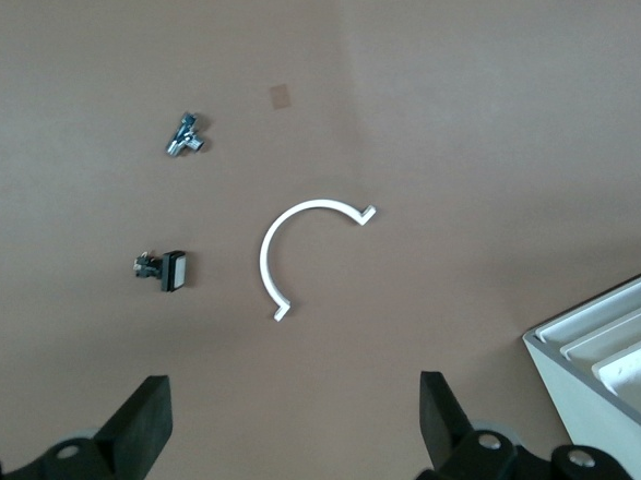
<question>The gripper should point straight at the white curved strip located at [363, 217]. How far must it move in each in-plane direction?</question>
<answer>6.1 cm to the right and 3.4 cm up.</answer>
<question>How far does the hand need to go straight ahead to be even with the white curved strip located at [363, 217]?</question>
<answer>~40.9 cm.</answer>
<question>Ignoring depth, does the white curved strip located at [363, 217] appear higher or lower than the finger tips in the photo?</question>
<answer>Higher.</answer>
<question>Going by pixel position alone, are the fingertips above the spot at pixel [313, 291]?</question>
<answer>No.</answer>
